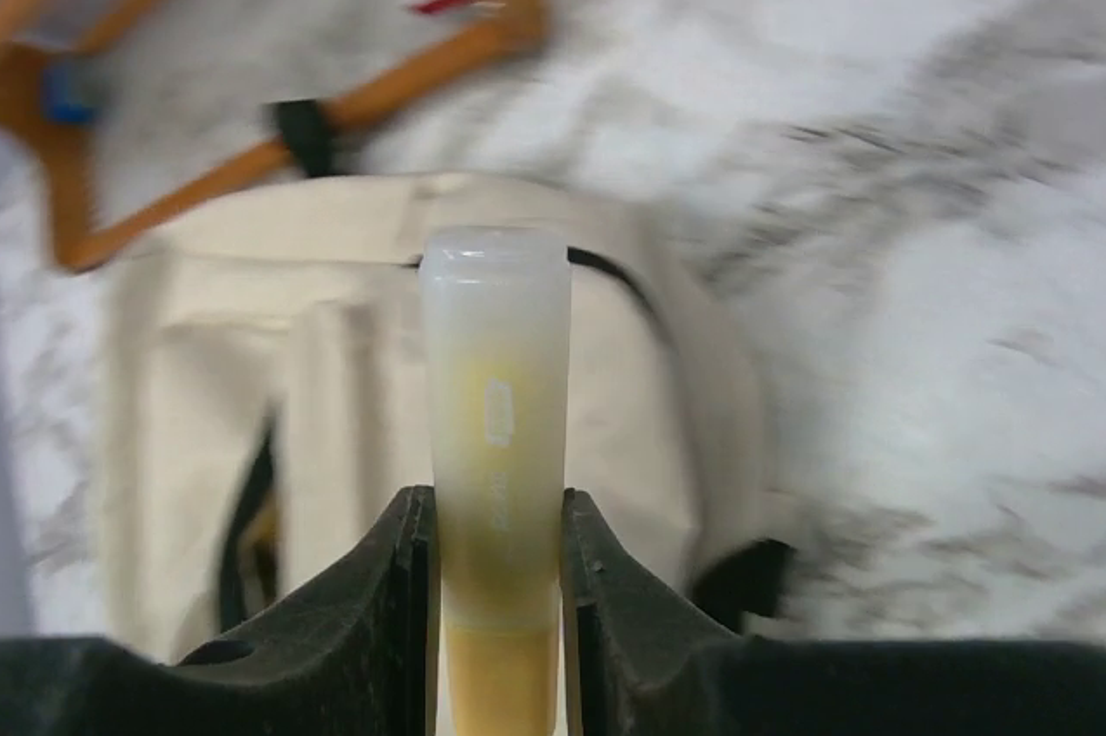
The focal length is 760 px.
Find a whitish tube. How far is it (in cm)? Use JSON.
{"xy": [492, 271], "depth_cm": 11.2}
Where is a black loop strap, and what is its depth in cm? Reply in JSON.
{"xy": [297, 117], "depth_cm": 38.5}
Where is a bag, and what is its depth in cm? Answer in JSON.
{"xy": [263, 446], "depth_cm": 33.2}
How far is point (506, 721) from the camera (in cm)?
15.7
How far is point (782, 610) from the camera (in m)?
0.294
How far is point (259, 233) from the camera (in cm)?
40.8
